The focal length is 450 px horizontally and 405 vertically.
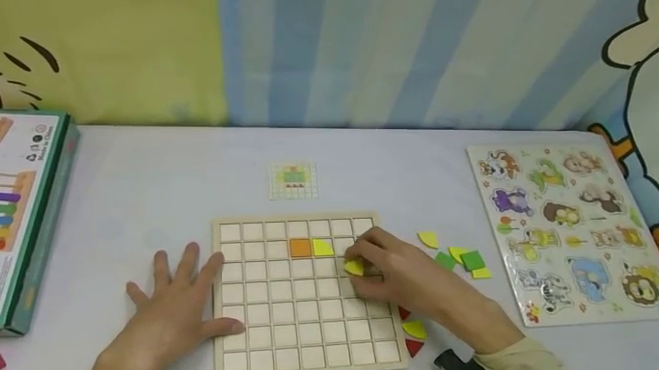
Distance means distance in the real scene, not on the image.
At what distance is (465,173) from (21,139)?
0.606m

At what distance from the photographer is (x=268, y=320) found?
519mm

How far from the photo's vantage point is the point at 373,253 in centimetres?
51.2

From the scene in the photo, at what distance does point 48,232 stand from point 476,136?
62.9 cm

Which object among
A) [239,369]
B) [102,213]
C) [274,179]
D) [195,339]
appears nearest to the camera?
[195,339]

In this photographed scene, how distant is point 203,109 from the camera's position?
638 millimetres

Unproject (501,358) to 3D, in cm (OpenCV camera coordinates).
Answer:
(16.1, 18.1, 43.1)

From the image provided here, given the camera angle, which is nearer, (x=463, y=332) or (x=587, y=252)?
(x=463, y=332)

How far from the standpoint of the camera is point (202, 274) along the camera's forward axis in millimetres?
493

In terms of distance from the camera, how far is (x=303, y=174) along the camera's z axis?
639 mm

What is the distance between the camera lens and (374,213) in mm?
618

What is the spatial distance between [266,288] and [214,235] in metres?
0.102

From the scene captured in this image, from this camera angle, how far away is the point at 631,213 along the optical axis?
702 millimetres

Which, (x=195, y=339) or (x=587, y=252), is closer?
(x=195, y=339)

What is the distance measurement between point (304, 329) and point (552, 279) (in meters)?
0.337

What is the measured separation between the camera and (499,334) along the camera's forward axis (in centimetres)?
45.0

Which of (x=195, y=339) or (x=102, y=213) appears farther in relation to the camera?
(x=102, y=213)

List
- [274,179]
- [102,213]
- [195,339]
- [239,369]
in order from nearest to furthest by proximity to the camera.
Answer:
[195,339] < [239,369] < [102,213] < [274,179]

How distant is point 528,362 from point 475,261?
199 mm

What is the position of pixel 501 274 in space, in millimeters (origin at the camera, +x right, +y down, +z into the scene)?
(223, 130, 605)

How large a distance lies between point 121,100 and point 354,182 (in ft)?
1.133

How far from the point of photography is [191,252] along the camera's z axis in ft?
1.760

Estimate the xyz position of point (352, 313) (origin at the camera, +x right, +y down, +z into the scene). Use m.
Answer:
(0.027, 0.173, 0.543)
